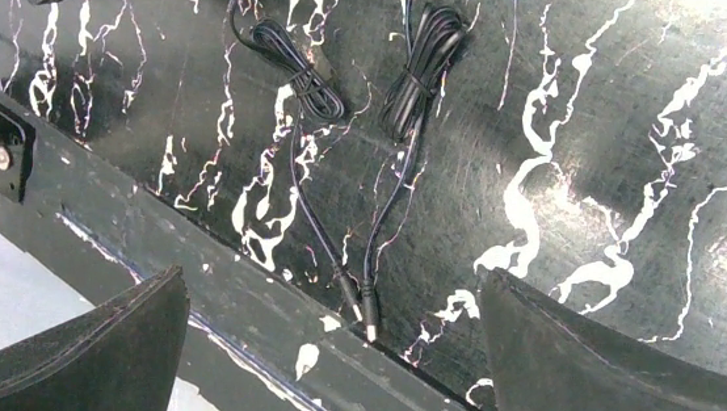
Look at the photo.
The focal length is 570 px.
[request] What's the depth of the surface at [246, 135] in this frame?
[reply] Maybe 33.1cm.
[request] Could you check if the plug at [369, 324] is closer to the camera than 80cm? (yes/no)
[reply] Yes.
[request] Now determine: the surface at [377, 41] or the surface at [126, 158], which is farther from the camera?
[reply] The surface at [126, 158], by depth.
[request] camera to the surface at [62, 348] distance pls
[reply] Approximately 8.7cm.
